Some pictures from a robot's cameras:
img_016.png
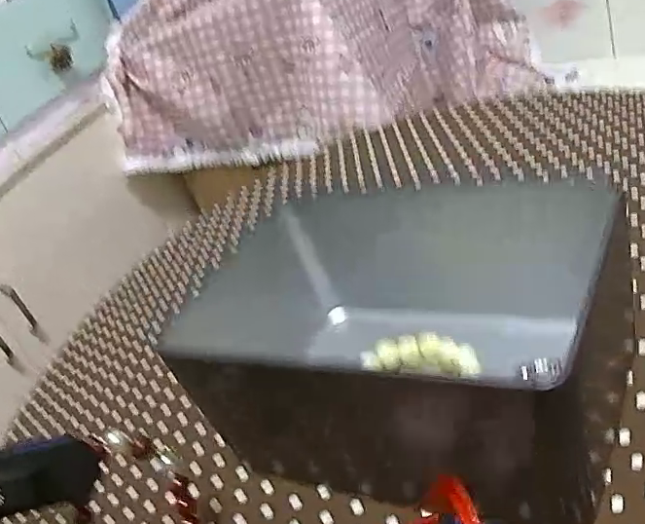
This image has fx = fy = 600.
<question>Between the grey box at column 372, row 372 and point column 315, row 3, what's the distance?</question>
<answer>87.3 cm</answer>
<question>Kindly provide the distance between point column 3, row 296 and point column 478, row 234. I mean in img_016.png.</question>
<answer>90.5 cm</answer>
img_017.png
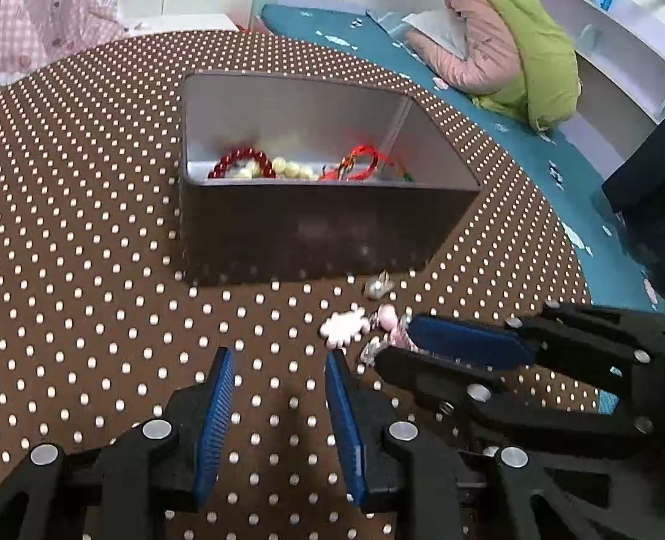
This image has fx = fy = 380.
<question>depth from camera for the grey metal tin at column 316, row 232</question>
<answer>16.6 cm</answer>
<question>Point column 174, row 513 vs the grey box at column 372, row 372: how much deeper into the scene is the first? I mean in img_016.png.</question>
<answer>8.3 cm</answer>
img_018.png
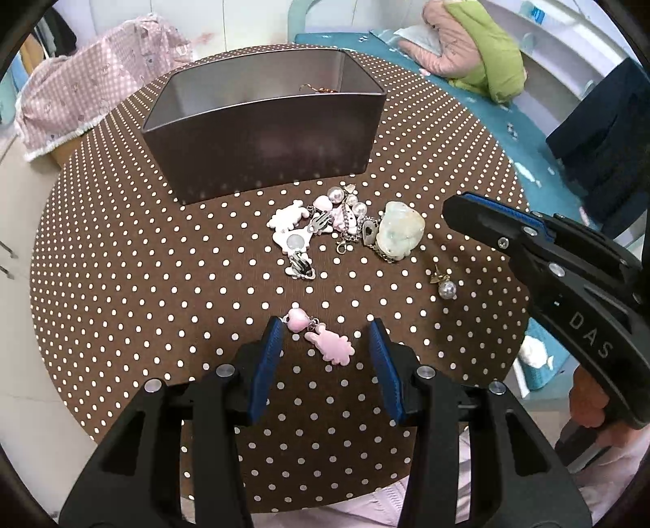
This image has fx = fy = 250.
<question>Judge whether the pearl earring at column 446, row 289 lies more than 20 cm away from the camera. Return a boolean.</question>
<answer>False</answer>
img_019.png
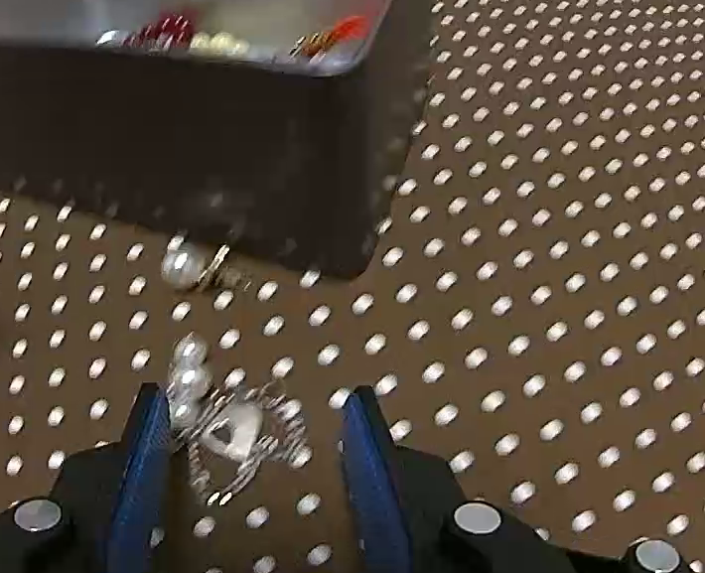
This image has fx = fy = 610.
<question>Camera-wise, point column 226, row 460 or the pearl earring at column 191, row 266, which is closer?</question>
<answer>Point column 226, row 460</answer>
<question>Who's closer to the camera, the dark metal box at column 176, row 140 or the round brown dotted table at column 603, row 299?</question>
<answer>The dark metal box</answer>
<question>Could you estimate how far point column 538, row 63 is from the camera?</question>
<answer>22.5 cm</answer>
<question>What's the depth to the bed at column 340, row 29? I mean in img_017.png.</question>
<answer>128.8 cm</answer>
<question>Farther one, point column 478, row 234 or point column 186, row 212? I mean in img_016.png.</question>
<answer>Point column 186, row 212</answer>
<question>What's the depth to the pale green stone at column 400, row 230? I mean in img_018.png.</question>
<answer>13.9 cm</answer>
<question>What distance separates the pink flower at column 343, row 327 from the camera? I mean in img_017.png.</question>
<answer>18.0 cm</answer>
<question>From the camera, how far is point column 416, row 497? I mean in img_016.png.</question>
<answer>18.3 cm</answer>
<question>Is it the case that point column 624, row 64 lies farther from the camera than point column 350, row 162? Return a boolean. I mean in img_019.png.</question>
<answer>True</answer>
